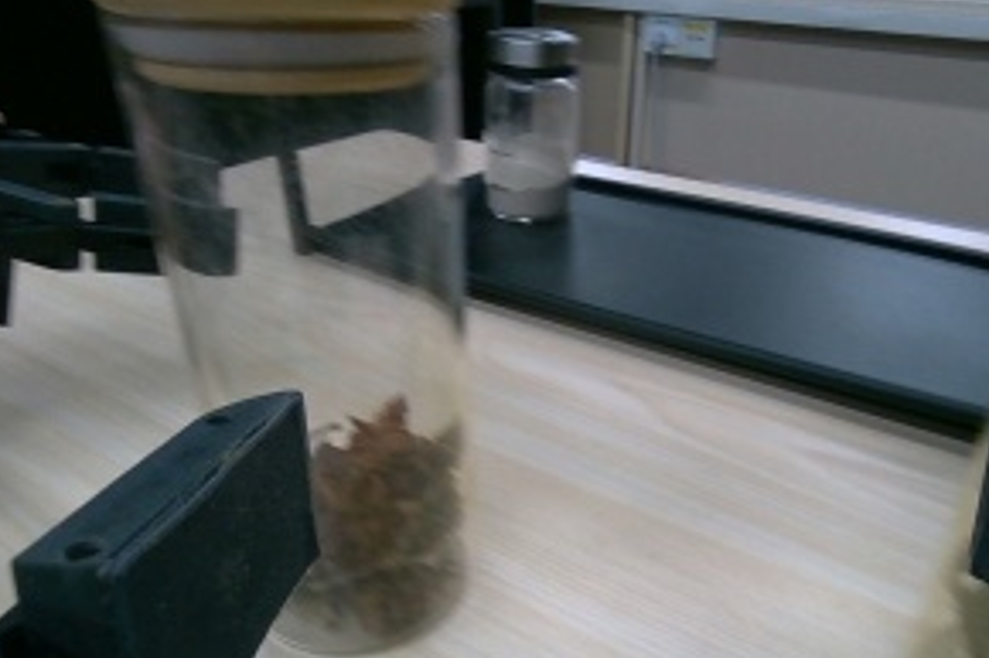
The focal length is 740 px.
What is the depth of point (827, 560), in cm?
22.9
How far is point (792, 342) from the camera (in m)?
0.343
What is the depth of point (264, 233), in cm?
13.5
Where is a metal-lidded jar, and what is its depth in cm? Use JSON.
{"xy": [530, 124], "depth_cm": 44.2}
